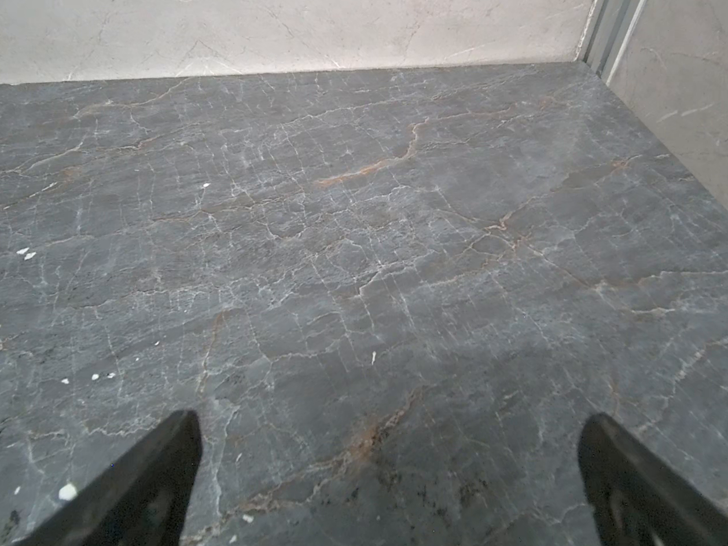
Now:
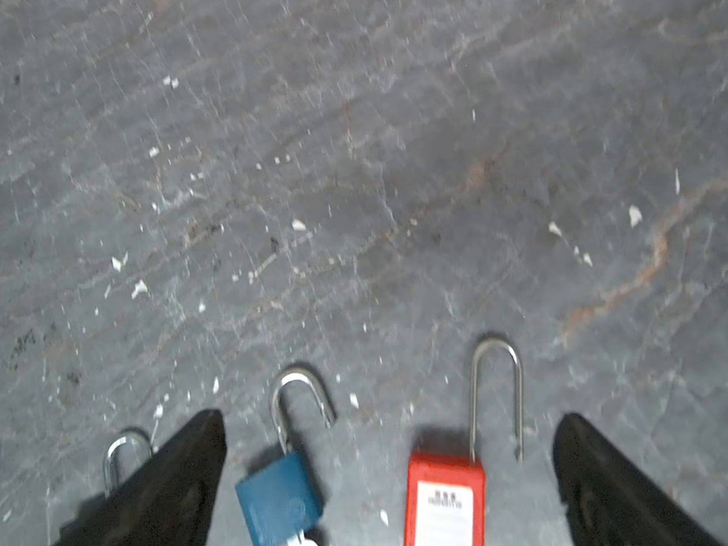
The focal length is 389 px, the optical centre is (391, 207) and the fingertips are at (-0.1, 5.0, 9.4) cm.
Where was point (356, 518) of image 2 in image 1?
out of view
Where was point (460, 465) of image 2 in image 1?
out of view
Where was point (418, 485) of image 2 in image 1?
out of view
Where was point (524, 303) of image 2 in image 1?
out of view
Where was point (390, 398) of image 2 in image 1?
out of view
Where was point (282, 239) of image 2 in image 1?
[28, 517]
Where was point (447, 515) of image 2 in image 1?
out of view
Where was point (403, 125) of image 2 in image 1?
[281, 355]
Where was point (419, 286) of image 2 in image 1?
out of view
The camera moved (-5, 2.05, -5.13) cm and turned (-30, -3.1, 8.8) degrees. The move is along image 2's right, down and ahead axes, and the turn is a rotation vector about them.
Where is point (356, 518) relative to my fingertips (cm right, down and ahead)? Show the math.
In image 1: out of view, so can't triangulate
Depth ≈ 21.0 cm
Right of the camera ≈ -1.8 cm
Down from the camera ≈ 15.7 cm
From the fingertips = (right, down, depth) - fingertips = (-1.8, 15.7, 21.0) - (-0.1, 5.0, 9.4) = (-1.7, 10.7, 11.6) cm
Would the fingertips close on that exact spot? no
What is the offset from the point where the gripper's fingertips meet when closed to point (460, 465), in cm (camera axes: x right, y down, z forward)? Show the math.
In image 1: out of view, so can't triangulate
Depth ≈ 19.7 cm
Right of the camera ≈ 3.5 cm
Down from the camera ≈ 12.2 cm
From the fingertips = (right, down, depth) - fingertips = (3.5, 12.2, 19.7) - (-0.1, 5.0, 9.4) = (3.6, 7.2, 10.3) cm
Would the fingertips close on that exact spot? no
